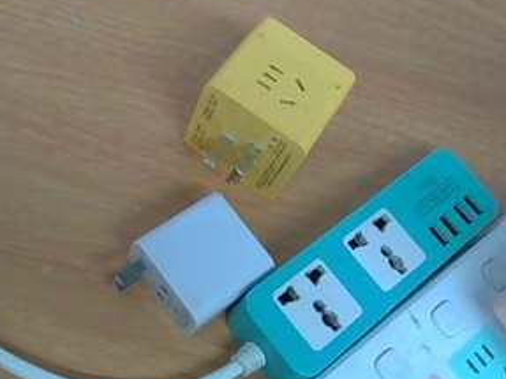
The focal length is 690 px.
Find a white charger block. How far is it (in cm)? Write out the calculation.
Pixel: (200, 263)
Opposite edges: (156, 293), (245, 223)
Span in pixels = √((245 - 156)² + (293 - 223)²) = 113 px
True span ≈ 5.4 cm
Depth = focal length · true span / span in pixels = 690 · 5.4 / 113 = 33.0 cm
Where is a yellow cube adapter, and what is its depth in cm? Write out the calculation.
Pixel: (268, 106)
Opposite edges: (222, 170), (308, 43)
Span in pixels = √((308 - 222)² + (170 - 43)²) = 153 px
True span ≈ 8.0 cm
Depth = focal length · true span / span in pixels = 690 · 8.0 / 153 = 36.1 cm
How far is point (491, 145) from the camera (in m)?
0.43
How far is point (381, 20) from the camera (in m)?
0.46
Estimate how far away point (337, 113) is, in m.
0.42
